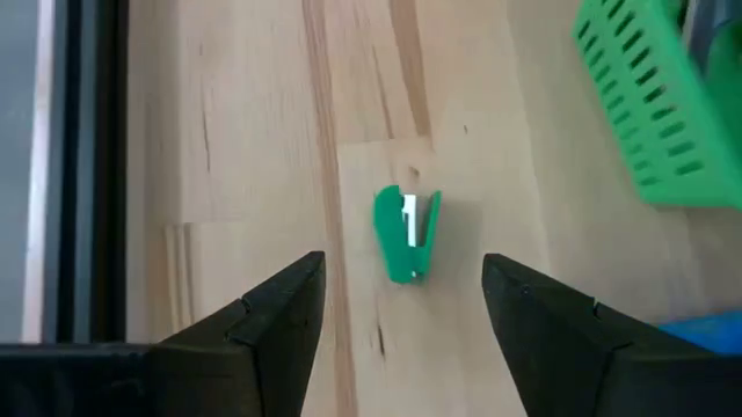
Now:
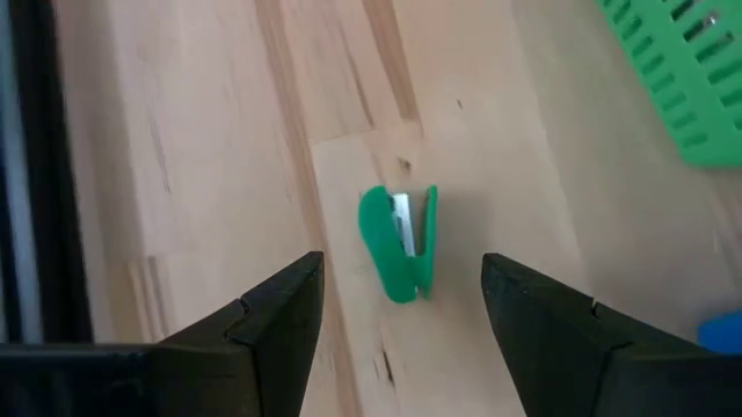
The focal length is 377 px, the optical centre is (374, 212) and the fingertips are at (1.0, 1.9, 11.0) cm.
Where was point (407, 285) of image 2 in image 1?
[407, 270]
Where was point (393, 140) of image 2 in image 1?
[407, 151]
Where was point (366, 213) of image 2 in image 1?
[380, 207]
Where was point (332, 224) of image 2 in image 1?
[347, 213]
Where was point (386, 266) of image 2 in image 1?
[391, 253]
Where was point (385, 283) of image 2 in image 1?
[388, 265]
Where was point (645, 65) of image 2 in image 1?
[616, 117]
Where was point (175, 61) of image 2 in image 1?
[229, 60]
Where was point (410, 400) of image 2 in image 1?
[399, 373]
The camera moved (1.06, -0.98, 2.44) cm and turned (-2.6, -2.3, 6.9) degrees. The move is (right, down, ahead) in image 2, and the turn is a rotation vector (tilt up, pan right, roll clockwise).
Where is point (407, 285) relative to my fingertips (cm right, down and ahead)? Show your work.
Same point in image 1: (407, 270)
Lens distortion: small
Corrected for the turn = (407, 270) rotated by (2.6, 2.3, -6.9) degrees = (428, 248)
Parallax in y = 248 - 285 = -37 px
Pixels from centre = 248 - 212 = 36 px
Depth = (focal length · move down - pixels from centre · move ahead) / parallax = (377 · (-0.98) - 36 · 2.44) / (-37) = (-369.46 - 87.84) / (-37) = -457.3 / (-37) = 12.4 cm
Right of the camera = (x - centre x) · depth / focal length = (407 - 374) · 12.4 / 377 = 1.1 cm
Down from the camera = (y - centre y) · depth / focal length = (285 - 212) · 12.4 / 377 = 2.4 cm
From the fingertips = (right, down, depth) - fingertips = (1.1, 2.4, 12.4) - (1.0, 1.9, 11.0) = (0.1, 0.5, 1.4) cm
Between the fingers? maybe
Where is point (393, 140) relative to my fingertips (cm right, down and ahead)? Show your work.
Same point in image 1: (407, 151)
Lens distortion: small
Corrected for the turn = (407, 151) rotated by (2.6, 2.3, -6.9) degrees = (414, 129)
Parallax in x = 414 - 393 = 21 px
Pixels from centre = 414 - 374 = 40 px
Depth = (focal length · move right - pixels from centre · move ahead) / parallax = (377 · 1.06 - 40 · 2.44) / 21 = (399.62 - 97.6) / 21 = 302.02 / 21 = 14.4 cm
Right of the camera = (x - centre x) · depth / focal length = (393 - 374) · 14.4 / 377 = 0.7 cm
Down from the camera = (y - centre y) · depth / focal length = (140 - 212) · 14.4 / 377 = -2.8 cm
From the fingertips = (right, down, depth) - fingertips = (0.7, -2.8, 14.4) - (1.0, 1.9, 11.0) = (-0.3, -4.7, 3.4) cm
Between the fingers? no
